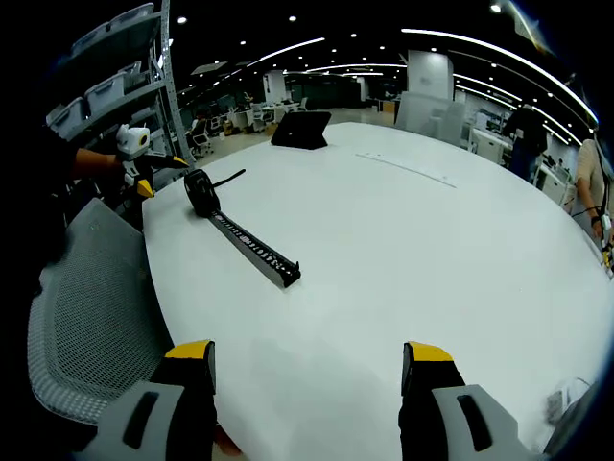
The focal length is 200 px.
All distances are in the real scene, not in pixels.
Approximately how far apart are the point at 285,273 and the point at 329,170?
30.3 centimetres

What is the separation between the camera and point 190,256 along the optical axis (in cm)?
27.0

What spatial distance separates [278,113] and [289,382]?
446.2 cm

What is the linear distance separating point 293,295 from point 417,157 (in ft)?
1.80

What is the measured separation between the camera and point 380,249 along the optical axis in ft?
0.83

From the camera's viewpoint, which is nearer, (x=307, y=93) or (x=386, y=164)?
(x=386, y=164)

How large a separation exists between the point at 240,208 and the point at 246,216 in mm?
34

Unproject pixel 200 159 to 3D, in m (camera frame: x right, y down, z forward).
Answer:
(-2.048, -1.571, 3.214)

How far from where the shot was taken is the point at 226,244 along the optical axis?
0.28 metres

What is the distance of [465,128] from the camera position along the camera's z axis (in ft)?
2.77

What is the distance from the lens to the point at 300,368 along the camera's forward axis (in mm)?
155

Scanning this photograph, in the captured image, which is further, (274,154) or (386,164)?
(274,154)

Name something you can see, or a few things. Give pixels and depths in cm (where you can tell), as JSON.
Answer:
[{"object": "mesh chair", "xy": [91, 327]}, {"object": "blade", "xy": [254, 253], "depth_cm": 25.2}]

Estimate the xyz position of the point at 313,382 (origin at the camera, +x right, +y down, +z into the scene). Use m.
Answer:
(0.003, 0.119, 0.144)

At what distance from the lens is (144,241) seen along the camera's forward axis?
0.35 m

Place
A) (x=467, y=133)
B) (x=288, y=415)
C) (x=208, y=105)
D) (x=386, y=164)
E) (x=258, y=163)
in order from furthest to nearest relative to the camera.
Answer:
(x=208, y=105) → (x=467, y=133) → (x=258, y=163) → (x=386, y=164) → (x=288, y=415)

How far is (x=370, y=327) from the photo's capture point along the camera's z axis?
0.18m

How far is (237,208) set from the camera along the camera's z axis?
0.35 meters
